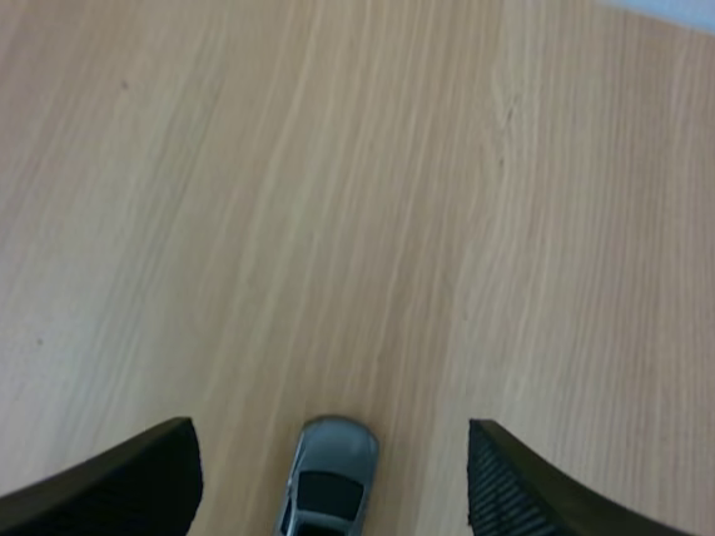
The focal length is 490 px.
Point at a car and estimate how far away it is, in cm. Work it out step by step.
Position in the image: (331, 479)
Opposite edges: (282, 504), (362, 524)
Span in pixels = sqrt((362 - 282)**2 + (524 - 504)**2) = 82 px
Actual span ~ 2.5 cm
Distance = focal length * actual span / span in pixels = 490 * 2.5 / 82 = 14.9 cm
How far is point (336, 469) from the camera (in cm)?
14.8
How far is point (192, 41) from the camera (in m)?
0.190
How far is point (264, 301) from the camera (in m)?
0.172
